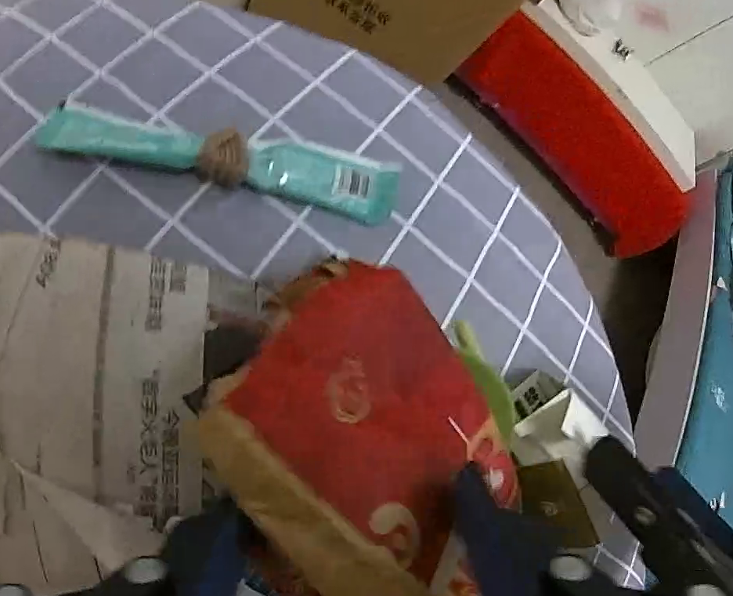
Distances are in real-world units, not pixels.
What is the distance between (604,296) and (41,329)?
1454 millimetres

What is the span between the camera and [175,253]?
0.546 feet

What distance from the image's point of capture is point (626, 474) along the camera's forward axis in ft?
0.441

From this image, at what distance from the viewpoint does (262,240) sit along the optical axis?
7.17 inches

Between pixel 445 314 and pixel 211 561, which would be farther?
pixel 445 314

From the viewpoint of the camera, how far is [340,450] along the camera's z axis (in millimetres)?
103

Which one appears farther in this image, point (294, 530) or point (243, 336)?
point (243, 336)

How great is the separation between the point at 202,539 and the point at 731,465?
1173 millimetres

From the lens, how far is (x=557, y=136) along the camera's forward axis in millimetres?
1170

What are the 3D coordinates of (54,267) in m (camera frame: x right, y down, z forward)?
(-0.100, -0.012, 0.131)

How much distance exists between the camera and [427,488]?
10.8 cm

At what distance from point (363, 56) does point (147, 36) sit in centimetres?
10.9

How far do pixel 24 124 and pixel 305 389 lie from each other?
162mm

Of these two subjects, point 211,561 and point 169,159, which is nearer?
point 211,561

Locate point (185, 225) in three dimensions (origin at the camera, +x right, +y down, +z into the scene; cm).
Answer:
(-6.7, -2.8, 17.1)

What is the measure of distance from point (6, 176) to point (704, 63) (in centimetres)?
156.2

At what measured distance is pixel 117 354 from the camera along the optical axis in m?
0.135

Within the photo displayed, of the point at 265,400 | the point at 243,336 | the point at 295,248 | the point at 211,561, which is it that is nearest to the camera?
the point at 211,561

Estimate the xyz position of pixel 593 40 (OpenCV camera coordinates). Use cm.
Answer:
(58.5, -68.4, 102.1)

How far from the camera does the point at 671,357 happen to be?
3.052ft

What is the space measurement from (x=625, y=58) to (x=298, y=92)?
4.238 ft

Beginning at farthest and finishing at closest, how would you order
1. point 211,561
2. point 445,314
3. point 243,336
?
point 445,314 → point 243,336 → point 211,561

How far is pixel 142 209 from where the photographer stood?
16.5 cm
